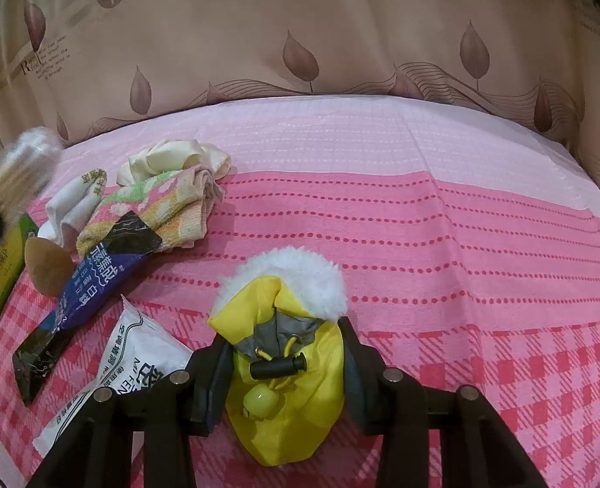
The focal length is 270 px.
* **depth at the leaf-print curtain seen at (286, 27):** 11 inches.
* **the spot at (163, 229) vs the white packet seen at (121, 361) nearer:** The white packet seen at (121, 361).
* **the cream scrunchie seen at (175, 160) depth from viewpoint:** 7 inches.
* **depth of the dark blue sachet seen at (82, 292):** 5 inches.
* **camera-to-flowered towel seen at (160, 205) distance:** 6 inches.
* **true distance the spot at (491, 397) to the cream scrunchie seen at (175, 160):** 10 inches.
* **the pink table cover seen at (459, 245) camera range:** 6 inches.
